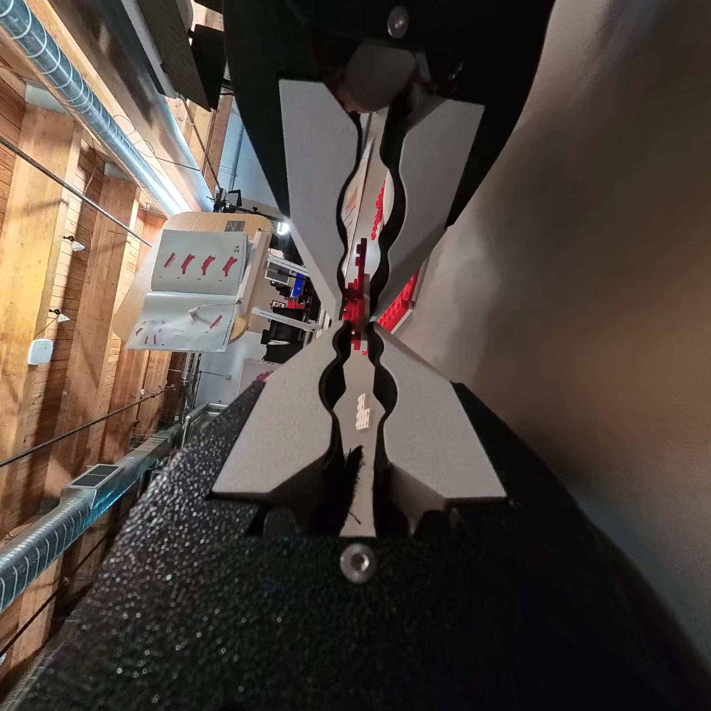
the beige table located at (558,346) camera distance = 9.7 centimeters
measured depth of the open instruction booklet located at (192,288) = 55.5 centimeters
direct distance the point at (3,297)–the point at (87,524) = 262.1 centimeters
